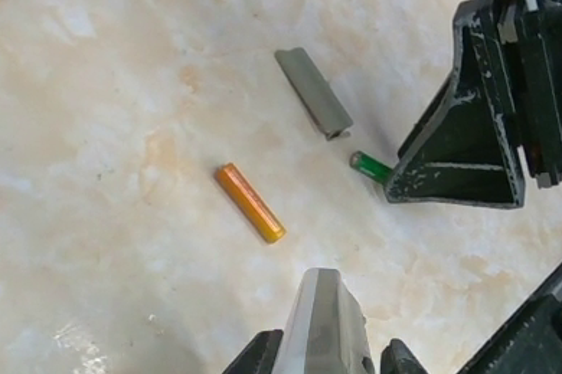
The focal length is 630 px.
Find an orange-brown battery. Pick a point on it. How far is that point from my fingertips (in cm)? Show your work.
Where the fingertips would meet: at (328, 354), depth ≈ 14.9 cm
Orange-brown battery: at (231, 180), depth ≈ 29.4 cm
Ahead = object depth - fingertip depth = 29.4 - 14.9 = 14.5 cm
Right of the fingertips ≈ -4.6 cm
Down from the fingertips ≈ -6.3 cm
Straight-line distance = √(ahead² + right² + down²) = √(14.5² + (-4.6)² + (-6.3)²) = 16.5 cm
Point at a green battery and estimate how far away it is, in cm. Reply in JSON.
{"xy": [371, 169], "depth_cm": 36.2}
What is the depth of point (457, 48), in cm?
27.6
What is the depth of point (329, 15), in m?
0.394
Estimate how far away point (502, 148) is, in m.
0.300
